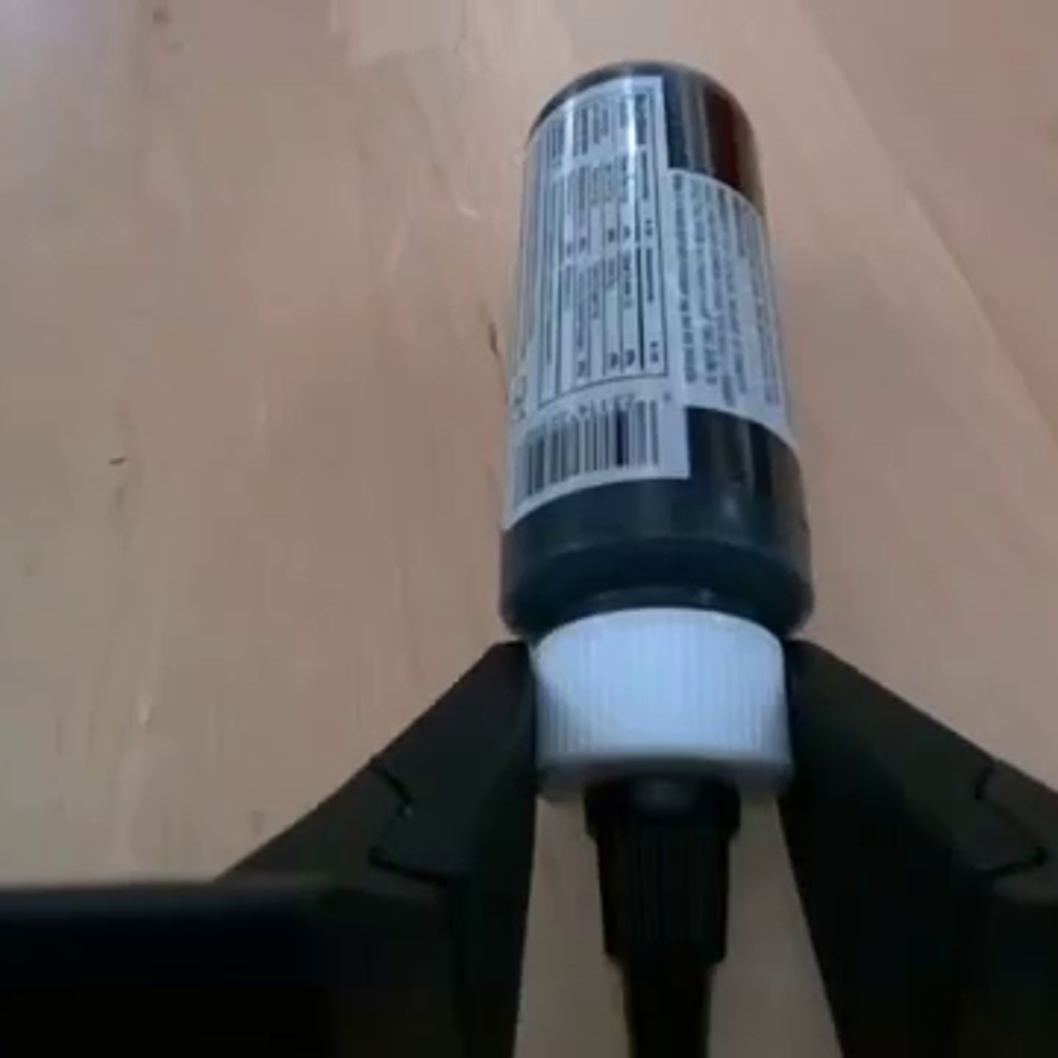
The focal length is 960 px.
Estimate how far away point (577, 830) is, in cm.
11.3
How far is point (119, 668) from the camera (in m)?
0.134
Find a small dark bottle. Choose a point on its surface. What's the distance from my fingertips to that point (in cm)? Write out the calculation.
Where the fingertips would meet: at (666, 685), depth ~ 10.9 cm
Small dark bottle: at (656, 553), depth ~ 9.5 cm
Ahead = object depth - fingertip depth = 9.5 - 10.9 = -1.4 cm
Right of the fingertips ~ -0.2 cm
Down from the fingertips ~ -1.5 cm
Straight-line distance = sqrt(ahead**2 + right**2 + down**2) = sqrt((-1.4)**2 + (-0.2)**2 + (-1.5)**2) = 2.1 cm
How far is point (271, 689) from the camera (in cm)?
12.8
